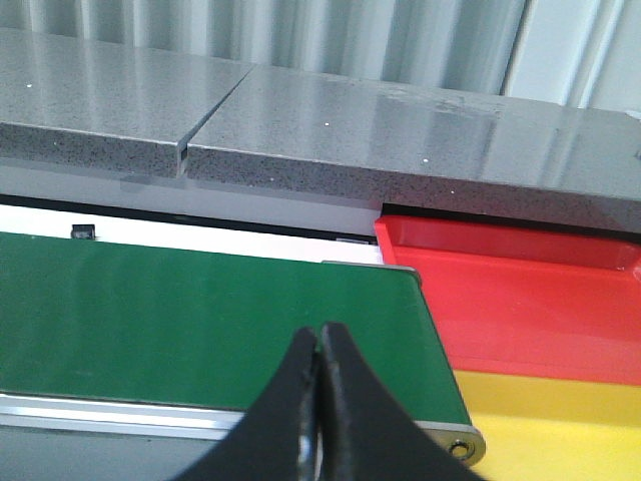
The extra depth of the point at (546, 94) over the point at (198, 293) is 72.5 centimetres.
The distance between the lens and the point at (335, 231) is 57.2 centimetres.
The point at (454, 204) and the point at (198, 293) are 31.7 centimetres apart.
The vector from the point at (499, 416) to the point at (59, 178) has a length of 48.7 centimetres.
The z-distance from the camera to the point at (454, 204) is 53.6 centimetres.
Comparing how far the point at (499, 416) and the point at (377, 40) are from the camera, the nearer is the point at (499, 416).
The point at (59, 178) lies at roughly 54.0 centimetres from the camera.
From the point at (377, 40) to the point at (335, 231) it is 61.5 centimetres.
